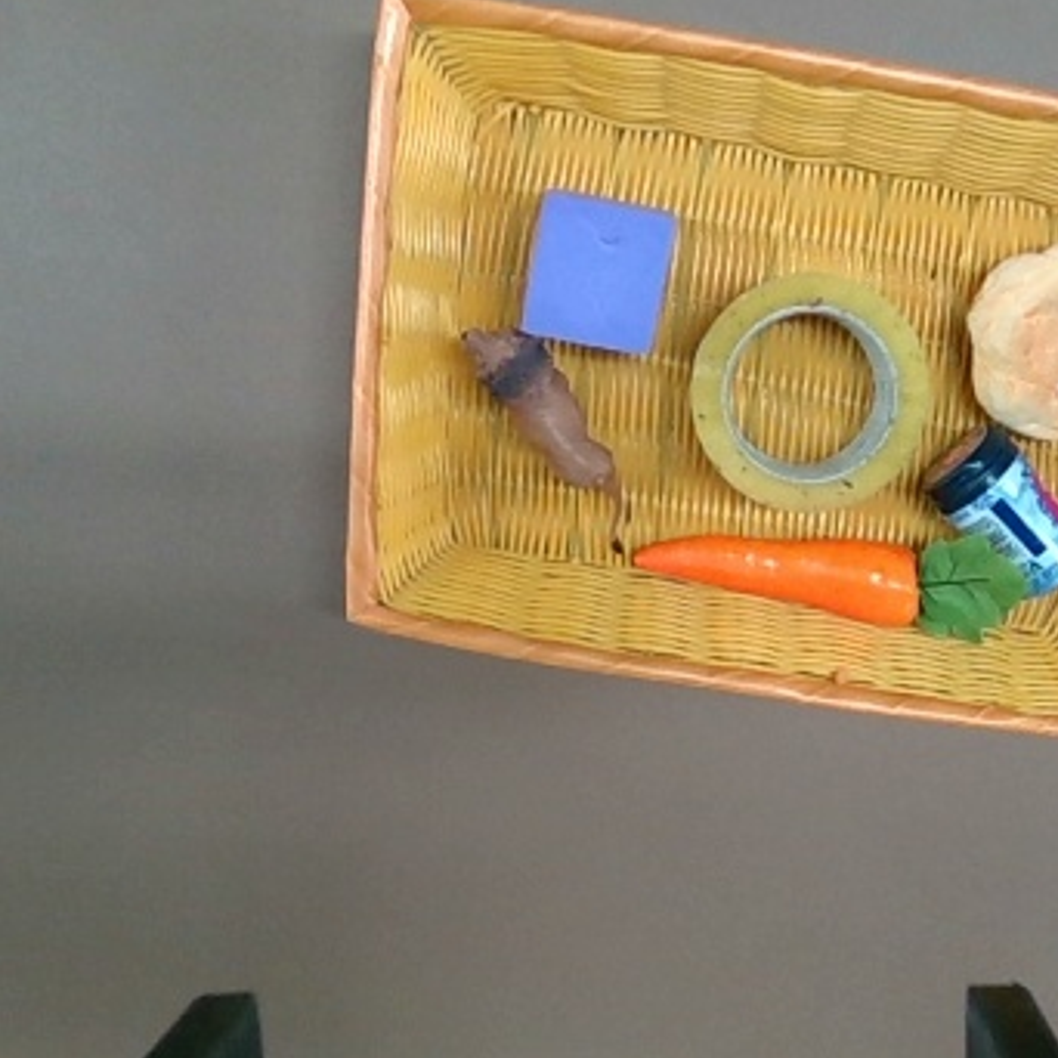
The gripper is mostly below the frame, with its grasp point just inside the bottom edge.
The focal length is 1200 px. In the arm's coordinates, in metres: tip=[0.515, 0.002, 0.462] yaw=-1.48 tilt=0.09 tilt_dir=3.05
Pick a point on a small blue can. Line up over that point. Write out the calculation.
Small blue can: at (988, 490)
Spot straight below the gripper: (680, 504)
Error right in the image: about 0.148 m
Error up in the image: about 0.012 m
Image right, in the arm's axes = (cos(yaw), sin(yaw)) = (cos(-1.48), sin(-1.48)) = (0.091, -0.996)
Image up, in the arm's axes = (-sin(yaw), cos(yaw)) = (0.996, 0.091)
Move = error right * image right + error up * image up = 0.148 * (0.091, -0.996) + 0.012 * (0.996, 0.091) = (0.025, -0.146) m
Goal = tip + move = (0.515, 0.002) + (0.025, -0.146) = (0.540, -0.144) m
Distance to move = sqrt(0.025^2 + (-0.146)^2) = 0.148 m
Already lined up (within 0.02 m)? 0.148 >= 0.02, so no
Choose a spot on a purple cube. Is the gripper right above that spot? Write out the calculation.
Purple cube: at (598, 286)
Spot straight below the gripper: (680, 504)
Error right in the image: about -0.033 m
Error up in the image: about 0.107 m
Image right, in the arm's axes = (cos(yaw), sin(yaw)) = (cos(-1.48), sin(-1.48)) = (0.091, -0.996)
Image up, in the arm's axes = (-sin(yaw), cos(yaw)) = (0.996, 0.091)
Move = error right * image right + error up * image up = -0.033 * (0.091, -0.996) + 0.107 * (0.996, 0.091) = (0.104, 0.043) m
Goal = tip + move = (0.515, 0.002) + (0.104, 0.043) = (0.619, 0.045) m
Distance to move = sqrt(0.104^2 + 0.043^2) = 0.113 m
Lined up (within 0.02 m)? 0.113 >= 0.02, so no
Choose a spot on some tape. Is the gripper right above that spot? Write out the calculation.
Tape: at (870, 459)
Spot straight below the gripper: (680, 504)
Error right in the image: about 0.091 m
Error up in the image: about 0.027 m
Image right, in the arm's axes = (cos(yaw), sin(yaw)) = (cos(-1.48), sin(-1.48)) = (0.091, -0.996)
Image up, in the arm's axes = (-sin(yaw), cos(yaw)) = (0.996, 0.091)
Move = error right * image right + error up * image up = 0.091 * (0.091, -0.996) + 0.027 * (0.996, 0.091) = (0.035, -0.088) m
Goal = tip + move = (0.515, 0.002) + (0.035, -0.088) = (0.550, -0.086) m
Distance to move = sqrt(0.035^2 + (-0.088)^2) = 0.095 m
Lined up (within 0.02 m)? 0.095 >= 0.02, so no
